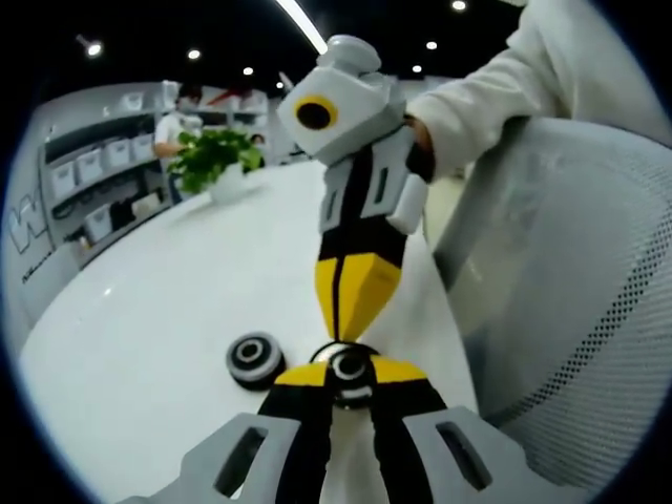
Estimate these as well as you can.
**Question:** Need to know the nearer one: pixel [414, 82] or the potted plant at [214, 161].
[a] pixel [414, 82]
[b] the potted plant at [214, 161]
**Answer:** b

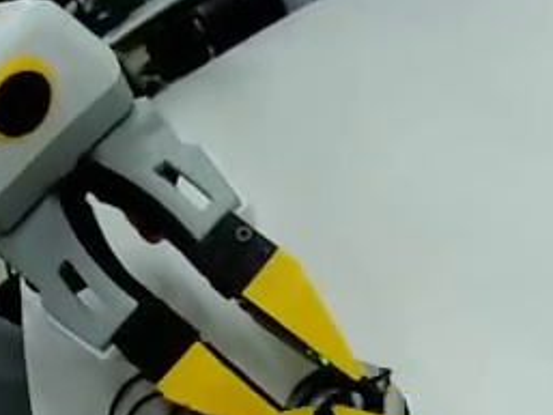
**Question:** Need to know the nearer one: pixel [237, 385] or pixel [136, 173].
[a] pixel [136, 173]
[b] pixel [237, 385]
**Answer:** b

